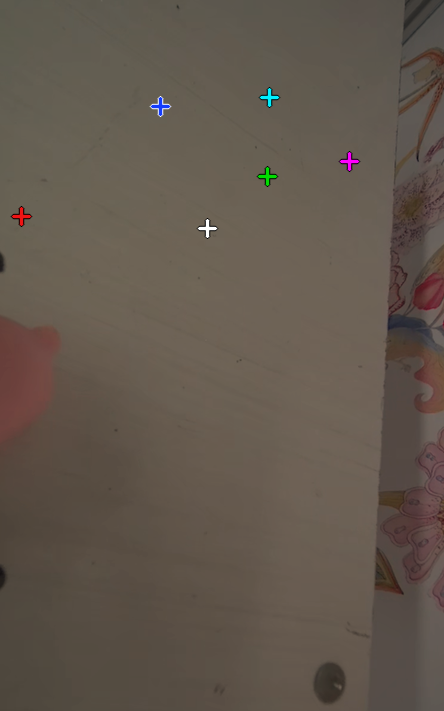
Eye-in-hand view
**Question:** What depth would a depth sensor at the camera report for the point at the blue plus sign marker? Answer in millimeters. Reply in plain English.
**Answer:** The point at the blue plus sign marker sits about 181 millimeters away.

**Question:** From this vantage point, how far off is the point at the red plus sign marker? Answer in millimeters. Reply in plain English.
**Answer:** It's 132 millimeters away.

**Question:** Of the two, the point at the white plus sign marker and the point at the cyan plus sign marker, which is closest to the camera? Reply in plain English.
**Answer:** the point at the white plus sign marker

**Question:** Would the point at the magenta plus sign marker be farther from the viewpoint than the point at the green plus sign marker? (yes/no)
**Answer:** Yes

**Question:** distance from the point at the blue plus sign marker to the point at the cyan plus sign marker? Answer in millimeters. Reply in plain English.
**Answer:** It comes to 66 millimeters.

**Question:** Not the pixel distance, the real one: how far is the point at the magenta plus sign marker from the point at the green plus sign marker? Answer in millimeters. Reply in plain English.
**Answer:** Around 66 millimeters, point to point.

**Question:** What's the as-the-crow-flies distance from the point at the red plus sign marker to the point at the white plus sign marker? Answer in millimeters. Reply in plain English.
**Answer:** I get 67 millimeters.

